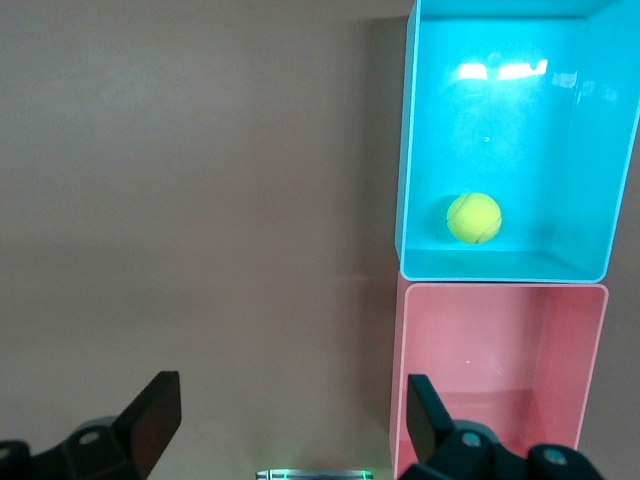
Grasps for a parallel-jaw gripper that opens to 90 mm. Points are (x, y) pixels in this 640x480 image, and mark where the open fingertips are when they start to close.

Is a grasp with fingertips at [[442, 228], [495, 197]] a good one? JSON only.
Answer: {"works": true}

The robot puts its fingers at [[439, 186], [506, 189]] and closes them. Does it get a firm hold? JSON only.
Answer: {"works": false, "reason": "slips"}

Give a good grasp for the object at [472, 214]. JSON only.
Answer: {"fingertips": [[437, 216], [503, 217]]}

